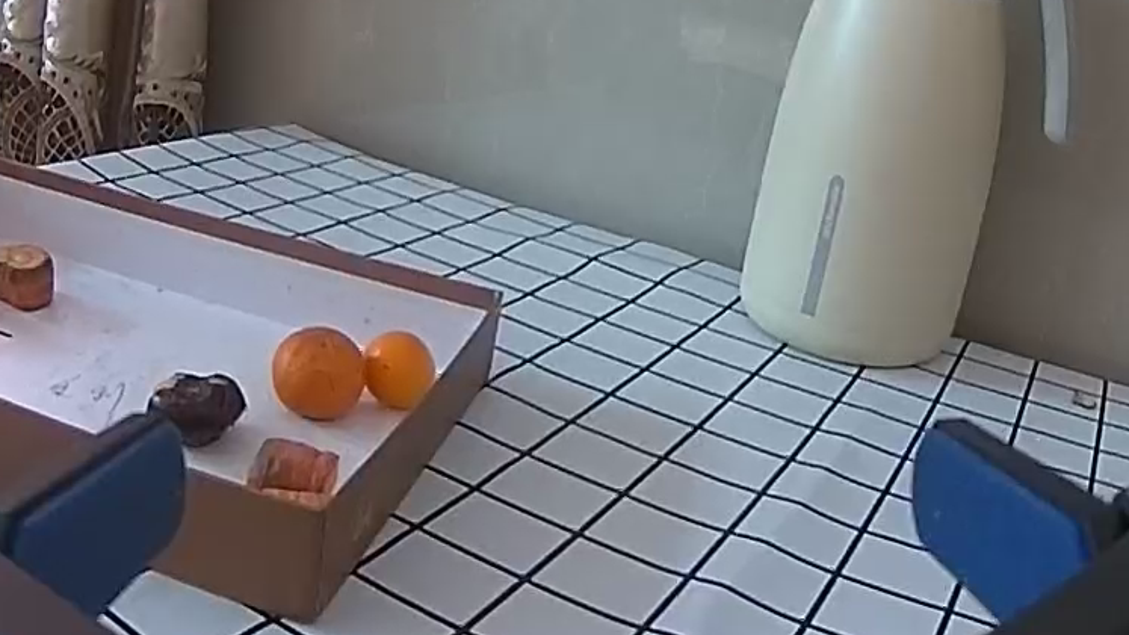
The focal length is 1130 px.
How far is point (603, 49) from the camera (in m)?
0.806
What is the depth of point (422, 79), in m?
0.885
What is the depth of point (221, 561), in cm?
33.6
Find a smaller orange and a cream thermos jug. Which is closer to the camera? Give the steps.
Smaller orange: pixel (316, 371), depth ≈ 45.5 cm
Cream thermos jug: pixel (886, 132), depth ≈ 59.0 cm
Compare the depths: 45.5 < 59.0
Closer to the camera: smaller orange
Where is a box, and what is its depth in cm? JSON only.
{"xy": [165, 289], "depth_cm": 56.0}
